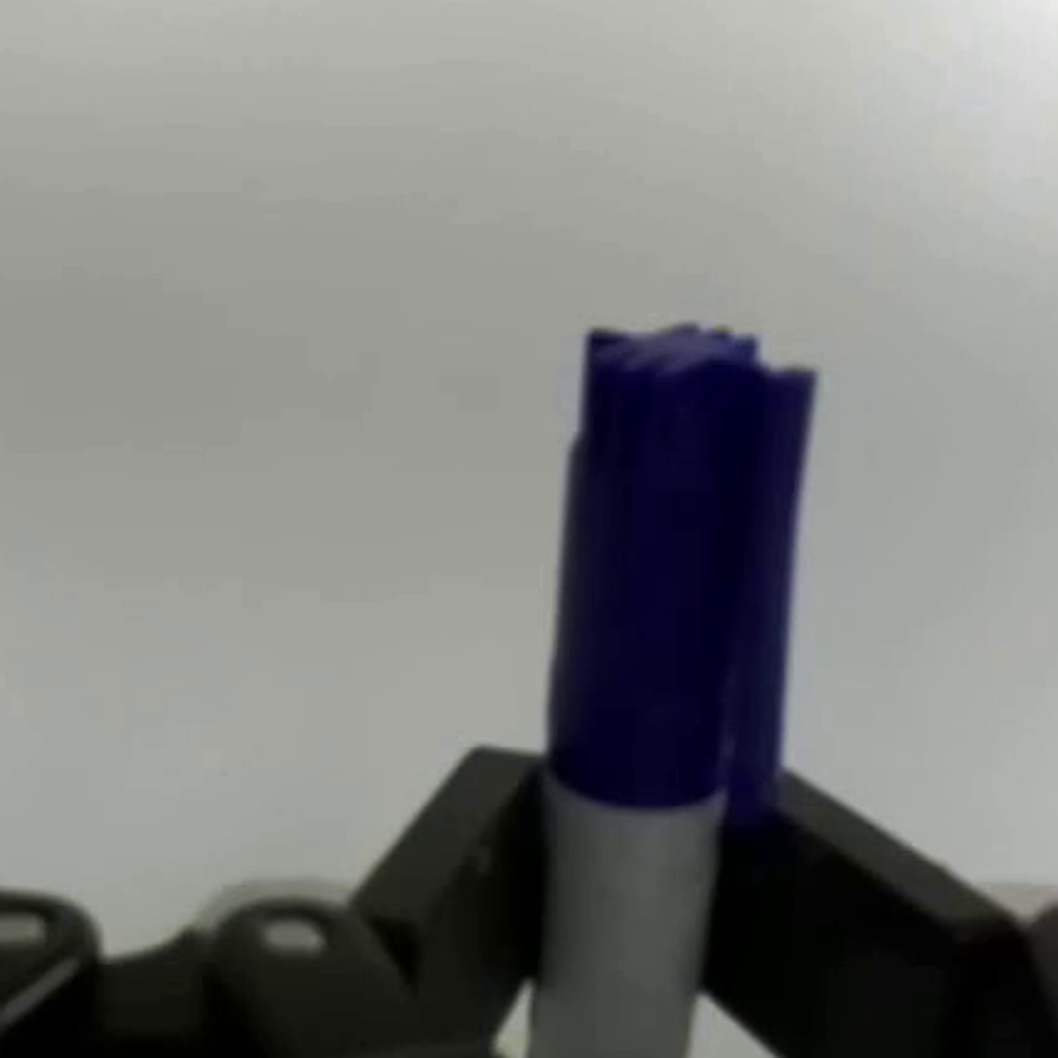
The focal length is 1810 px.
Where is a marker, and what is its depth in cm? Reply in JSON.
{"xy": [691, 422], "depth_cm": 13.6}
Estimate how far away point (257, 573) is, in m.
0.298
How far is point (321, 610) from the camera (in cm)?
30.1
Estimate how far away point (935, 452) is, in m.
0.351
